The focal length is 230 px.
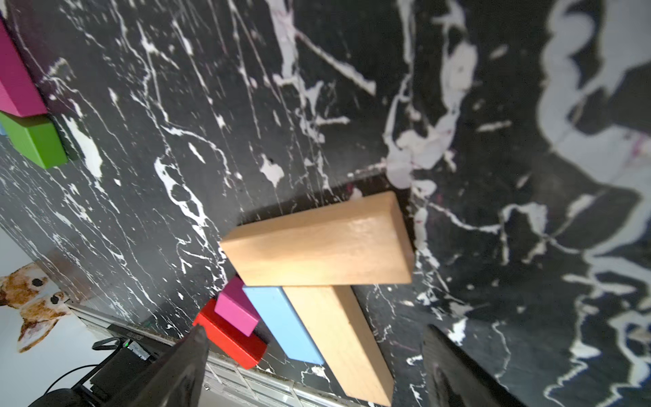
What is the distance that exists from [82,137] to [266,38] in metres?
0.155

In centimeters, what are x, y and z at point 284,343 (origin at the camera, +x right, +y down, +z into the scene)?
(-2.0, 8.0, 14.3)

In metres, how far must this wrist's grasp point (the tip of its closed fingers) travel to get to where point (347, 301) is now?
0.020

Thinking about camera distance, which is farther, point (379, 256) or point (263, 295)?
point (263, 295)

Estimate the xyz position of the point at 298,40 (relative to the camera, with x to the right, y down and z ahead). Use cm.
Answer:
(-0.5, -4.8, 7.1)

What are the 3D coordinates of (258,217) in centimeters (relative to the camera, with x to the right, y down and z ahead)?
(-3.0, 0.6, 11.9)

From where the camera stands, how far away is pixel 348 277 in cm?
9.1

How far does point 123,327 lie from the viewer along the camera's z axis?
0.378m

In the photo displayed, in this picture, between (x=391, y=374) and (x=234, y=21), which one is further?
(x=391, y=374)

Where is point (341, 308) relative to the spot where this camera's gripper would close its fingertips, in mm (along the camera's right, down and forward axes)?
(11, -7, 9)

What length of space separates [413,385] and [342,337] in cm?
6.2

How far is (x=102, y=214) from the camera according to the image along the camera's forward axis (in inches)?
7.72

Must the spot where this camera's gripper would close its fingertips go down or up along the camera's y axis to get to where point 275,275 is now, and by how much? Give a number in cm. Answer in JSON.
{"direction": "up", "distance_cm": 1.9}

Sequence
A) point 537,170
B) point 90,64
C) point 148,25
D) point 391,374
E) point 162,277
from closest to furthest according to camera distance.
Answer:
1. point 537,170
2. point 148,25
3. point 90,64
4. point 391,374
5. point 162,277

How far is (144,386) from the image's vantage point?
2.37 inches

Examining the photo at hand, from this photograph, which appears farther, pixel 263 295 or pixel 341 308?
pixel 263 295

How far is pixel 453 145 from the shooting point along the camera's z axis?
0.069m

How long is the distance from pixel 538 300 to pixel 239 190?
0.422 feet

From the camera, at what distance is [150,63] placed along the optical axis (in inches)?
3.87

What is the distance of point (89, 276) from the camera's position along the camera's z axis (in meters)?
0.317

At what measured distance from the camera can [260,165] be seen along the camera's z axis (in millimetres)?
101

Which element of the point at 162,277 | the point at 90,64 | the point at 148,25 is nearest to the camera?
the point at 148,25

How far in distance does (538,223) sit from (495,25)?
0.054 m

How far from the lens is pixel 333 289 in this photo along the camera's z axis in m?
0.100

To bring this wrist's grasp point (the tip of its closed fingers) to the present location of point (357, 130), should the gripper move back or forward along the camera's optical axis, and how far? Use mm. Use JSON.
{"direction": "back", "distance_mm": 18}

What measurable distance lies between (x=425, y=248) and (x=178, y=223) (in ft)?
0.492
